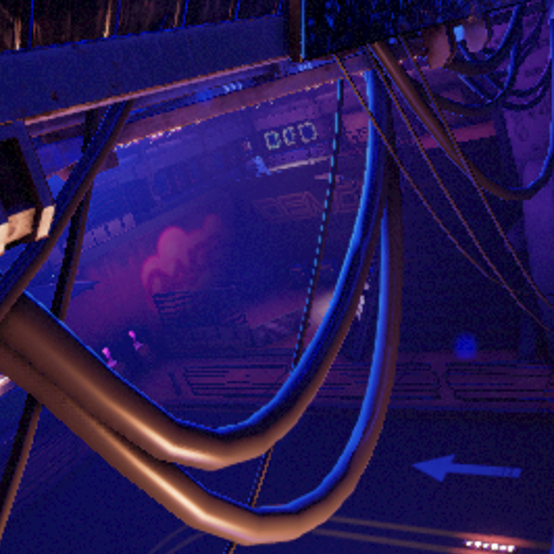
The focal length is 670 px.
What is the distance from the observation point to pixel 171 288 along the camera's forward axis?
33.7 m

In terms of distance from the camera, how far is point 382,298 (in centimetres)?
587

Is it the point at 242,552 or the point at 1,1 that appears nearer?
the point at 1,1

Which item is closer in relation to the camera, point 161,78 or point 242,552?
point 161,78

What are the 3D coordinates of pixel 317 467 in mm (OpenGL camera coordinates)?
(1238, -5371, -19952)

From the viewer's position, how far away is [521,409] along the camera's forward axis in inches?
747

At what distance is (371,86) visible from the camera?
5.58m

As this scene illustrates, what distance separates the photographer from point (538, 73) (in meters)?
18.7

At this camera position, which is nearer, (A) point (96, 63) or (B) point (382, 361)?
(A) point (96, 63)

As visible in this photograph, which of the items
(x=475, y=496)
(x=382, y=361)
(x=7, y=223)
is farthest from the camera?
(x=475, y=496)

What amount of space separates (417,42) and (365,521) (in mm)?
14546

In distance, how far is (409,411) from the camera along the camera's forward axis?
20.9 meters

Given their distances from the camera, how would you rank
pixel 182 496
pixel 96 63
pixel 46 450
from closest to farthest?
pixel 96 63, pixel 182 496, pixel 46 450

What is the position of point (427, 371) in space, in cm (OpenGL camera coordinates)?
(515, -307, -2269)

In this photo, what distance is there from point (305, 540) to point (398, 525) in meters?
2.37

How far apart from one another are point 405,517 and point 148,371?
16648 millimetres

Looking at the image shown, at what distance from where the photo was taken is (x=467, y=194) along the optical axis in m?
27.7

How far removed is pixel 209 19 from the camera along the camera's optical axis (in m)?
3.61

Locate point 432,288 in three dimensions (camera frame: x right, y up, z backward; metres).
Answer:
(6.07, -0.33, -25.71)

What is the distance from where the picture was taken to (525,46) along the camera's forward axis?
12.4 metres

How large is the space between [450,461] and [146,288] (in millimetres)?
18395

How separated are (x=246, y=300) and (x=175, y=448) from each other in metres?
32.8

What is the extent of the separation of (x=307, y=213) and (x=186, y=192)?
6507mm
